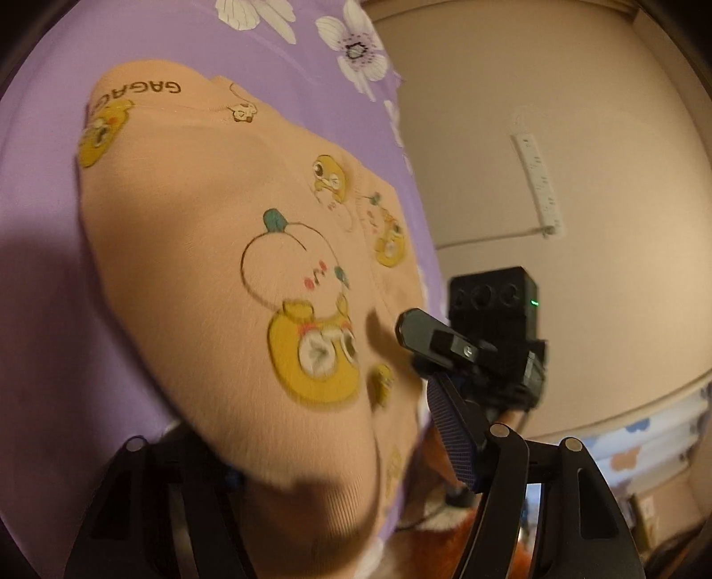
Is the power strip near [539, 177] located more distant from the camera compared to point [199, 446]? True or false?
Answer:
true
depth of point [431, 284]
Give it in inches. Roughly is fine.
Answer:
19
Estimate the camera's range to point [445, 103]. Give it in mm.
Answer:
818
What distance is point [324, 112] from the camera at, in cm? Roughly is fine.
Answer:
21
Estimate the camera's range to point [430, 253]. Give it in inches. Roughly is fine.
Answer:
20
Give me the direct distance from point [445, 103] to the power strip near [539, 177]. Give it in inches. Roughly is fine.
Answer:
18
